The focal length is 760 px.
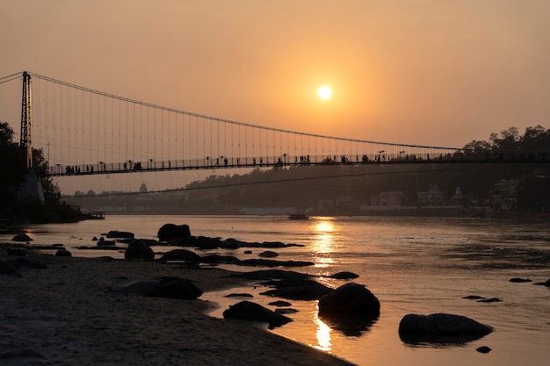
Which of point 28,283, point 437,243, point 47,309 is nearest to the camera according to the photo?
point 47,309

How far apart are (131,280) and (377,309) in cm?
988

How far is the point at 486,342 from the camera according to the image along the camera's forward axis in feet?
63.2

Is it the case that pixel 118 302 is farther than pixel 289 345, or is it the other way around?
pixel 118 302

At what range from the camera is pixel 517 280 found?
34188 millimetres

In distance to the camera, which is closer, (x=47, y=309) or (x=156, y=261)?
(x=47, y=309)

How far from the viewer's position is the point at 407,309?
2488cm

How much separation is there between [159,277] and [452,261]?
25.9m

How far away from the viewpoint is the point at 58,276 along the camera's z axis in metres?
27.6

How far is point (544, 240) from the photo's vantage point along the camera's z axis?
254ft

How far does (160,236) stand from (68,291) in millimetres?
44179

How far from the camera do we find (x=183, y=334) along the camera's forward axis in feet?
55.7

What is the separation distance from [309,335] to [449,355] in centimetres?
360

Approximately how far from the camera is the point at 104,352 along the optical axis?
14.1 meters

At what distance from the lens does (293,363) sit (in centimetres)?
1526

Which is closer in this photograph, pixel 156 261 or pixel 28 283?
pixel 28 283

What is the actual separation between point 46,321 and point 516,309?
1536 cm

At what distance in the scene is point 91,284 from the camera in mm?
25625

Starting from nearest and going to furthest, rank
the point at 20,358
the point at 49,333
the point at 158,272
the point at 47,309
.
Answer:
the point at 20,358 < the point at 49,333 < the point at 47,309 < the point at 158,272

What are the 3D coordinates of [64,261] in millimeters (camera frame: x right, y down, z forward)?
(-10035, 3729, 36312)

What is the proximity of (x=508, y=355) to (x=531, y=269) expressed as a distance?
2579 centimetres

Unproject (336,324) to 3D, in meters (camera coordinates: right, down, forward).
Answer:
(1.71, 3.96, 21.31)

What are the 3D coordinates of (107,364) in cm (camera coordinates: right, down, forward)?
(-289, 314, 1314)
